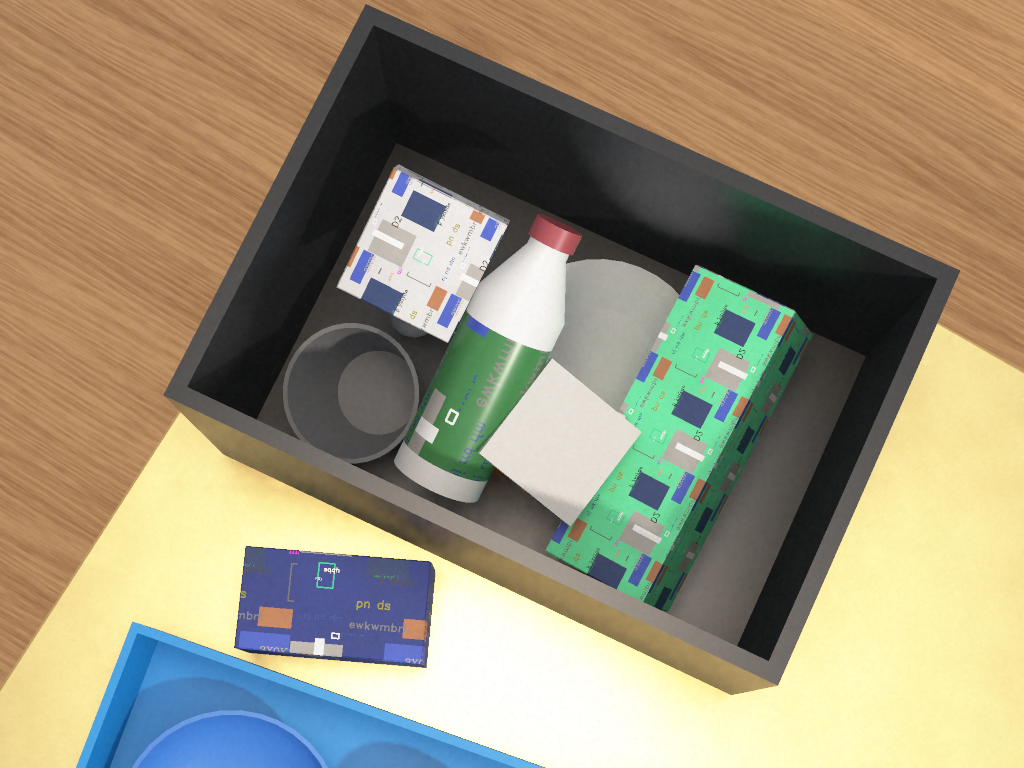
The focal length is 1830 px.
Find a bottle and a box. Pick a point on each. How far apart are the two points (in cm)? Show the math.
Bottle: at (490, 364), depth ~ 109.2 cm
Box: at (422, 253), depth ~ 109.9 cm
Gap across the image ~ 7.8 cm
Depth gap = 109.9 - 109.2 = 0.7 cm
Total distance = sqrt(gap across the image**2 + depth gap**2) = sqrt(7.8**2 + 0.7**2) = 7.8 cm
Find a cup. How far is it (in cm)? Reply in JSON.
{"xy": [352, 392], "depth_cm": 125.0}
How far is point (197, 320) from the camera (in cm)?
201.0
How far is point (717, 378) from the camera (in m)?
1.129
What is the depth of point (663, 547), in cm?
112.0
